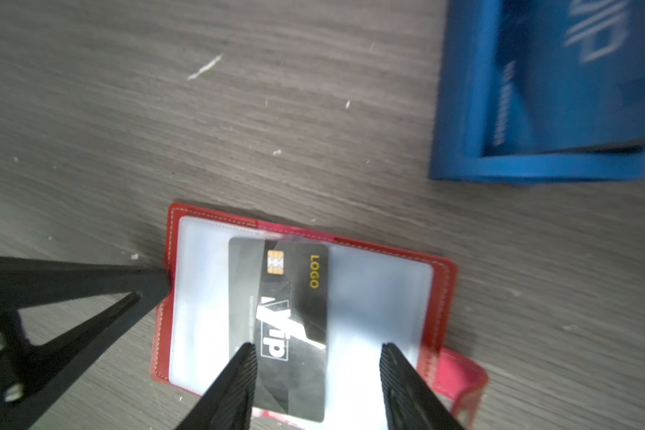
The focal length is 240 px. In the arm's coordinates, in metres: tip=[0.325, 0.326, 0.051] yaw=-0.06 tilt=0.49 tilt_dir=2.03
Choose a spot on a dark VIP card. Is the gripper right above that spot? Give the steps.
Dark VIP card: at (277, 271)
Going straight down, the gripper lands at: (332, 320)
Gap right in the picture ~ -0.028 m
Gap up in the picture ~ 0.023 m
Picture right, in the arm's axes = (cos(yaw), sin(yaw)) = (cos(-0.06), sin(-0.06)) = (0.998, -0.060)
Picture up, in the arm's axes = (-sin(yaw), cos(yaw)) = (0.060, 0.998)
Move = gap right * picture right + gap up * picture up = -0.028 * (0.998, -0.060) + 0.023 * (0.060, 0.998) = (-0.027, 0.025) m
Goal = tip + move = (0.325, 0.326) + (-0.027, 0.025) = (0.298, 0.351) m
Distance to move = sqrt((-0.027)**2 + 0.025**2) = 0.037 m
Lined up (within 0.02 m)? 0.037 >= 0.02, so no
